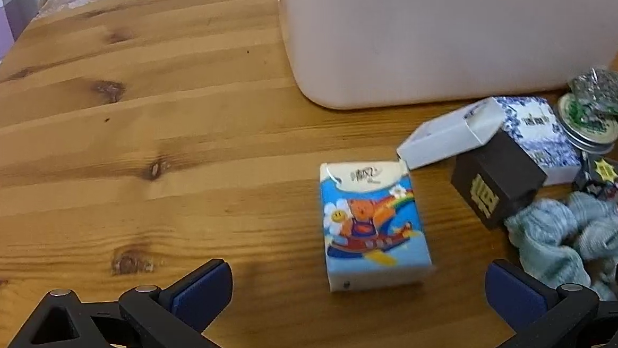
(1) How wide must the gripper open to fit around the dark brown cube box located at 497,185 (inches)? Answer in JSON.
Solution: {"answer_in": 1.7}
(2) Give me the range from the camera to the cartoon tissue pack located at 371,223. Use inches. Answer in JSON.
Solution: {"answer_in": 7.2}
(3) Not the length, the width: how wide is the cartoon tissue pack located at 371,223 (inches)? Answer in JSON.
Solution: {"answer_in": 1.8}
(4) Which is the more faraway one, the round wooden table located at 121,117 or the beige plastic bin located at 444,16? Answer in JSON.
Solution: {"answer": "round wooden table"}
